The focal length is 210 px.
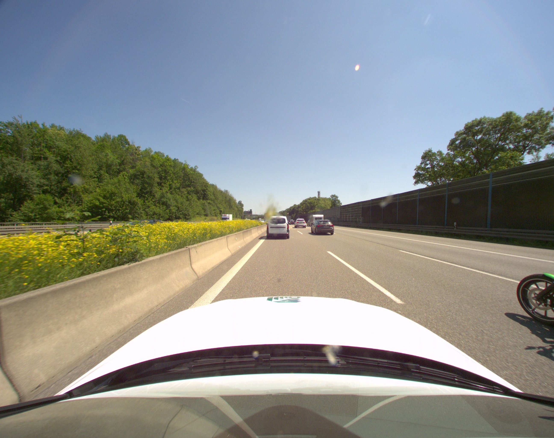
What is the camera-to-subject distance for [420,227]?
22.9 metres

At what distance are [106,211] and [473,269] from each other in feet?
154

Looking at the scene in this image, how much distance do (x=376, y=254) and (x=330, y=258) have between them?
218 centimetres

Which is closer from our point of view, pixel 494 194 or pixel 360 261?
pixel 360 261

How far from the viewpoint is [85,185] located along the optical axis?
40.5m

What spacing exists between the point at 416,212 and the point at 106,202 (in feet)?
155

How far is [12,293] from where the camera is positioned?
2.09 m

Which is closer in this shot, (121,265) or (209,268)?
(121,265)

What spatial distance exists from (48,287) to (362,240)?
14622 millimetres

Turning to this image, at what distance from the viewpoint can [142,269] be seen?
3466 millimetres

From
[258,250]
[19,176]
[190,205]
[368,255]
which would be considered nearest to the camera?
[368,255]

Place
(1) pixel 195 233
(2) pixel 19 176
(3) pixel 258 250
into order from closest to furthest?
1. (1) pixel 195 233
2. (3) pixel 258 250
3. (2) pixel 19 176

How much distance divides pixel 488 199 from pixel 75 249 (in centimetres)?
2256

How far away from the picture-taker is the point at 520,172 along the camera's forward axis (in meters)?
13.5

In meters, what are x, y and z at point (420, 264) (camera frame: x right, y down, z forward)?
(4.54, 1.51, 6.77)

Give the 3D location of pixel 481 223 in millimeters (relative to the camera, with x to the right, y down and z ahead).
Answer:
(15546, 439, 16075)

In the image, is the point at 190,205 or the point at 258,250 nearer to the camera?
the point at 258,250

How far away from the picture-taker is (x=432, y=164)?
1768 inches

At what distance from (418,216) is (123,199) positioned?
45.3 metres

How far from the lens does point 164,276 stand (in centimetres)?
408

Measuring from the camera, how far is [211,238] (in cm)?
766

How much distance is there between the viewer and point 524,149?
36030 millimetres

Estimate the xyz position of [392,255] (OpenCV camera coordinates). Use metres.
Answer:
(4.60, 1.53, 8.54)
